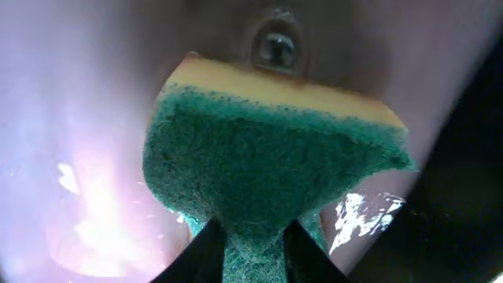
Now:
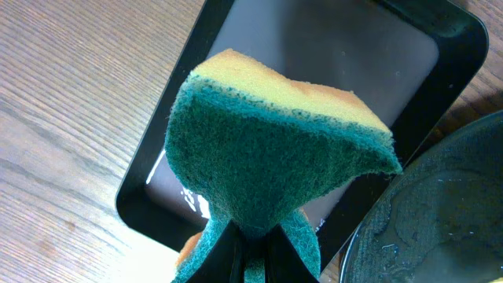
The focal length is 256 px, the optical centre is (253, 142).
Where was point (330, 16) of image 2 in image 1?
out of view
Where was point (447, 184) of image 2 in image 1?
out of view
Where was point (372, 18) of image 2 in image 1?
out of view
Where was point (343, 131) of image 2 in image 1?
moved
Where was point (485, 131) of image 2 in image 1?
out of view
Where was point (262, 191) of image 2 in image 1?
on the gripper
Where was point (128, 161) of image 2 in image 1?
out of view
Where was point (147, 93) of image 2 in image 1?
out of view
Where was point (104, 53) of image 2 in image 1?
out of view
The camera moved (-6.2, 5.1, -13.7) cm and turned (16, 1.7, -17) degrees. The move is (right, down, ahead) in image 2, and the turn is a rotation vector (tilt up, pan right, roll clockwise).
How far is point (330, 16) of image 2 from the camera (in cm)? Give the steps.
In image 1: out of view, so can't triangulate
Depth by eye ~ 20.7 cm
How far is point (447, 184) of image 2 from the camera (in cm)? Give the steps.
In image 1: out of view, so can't triangulate
Depth by eye ~ 23.3 cm
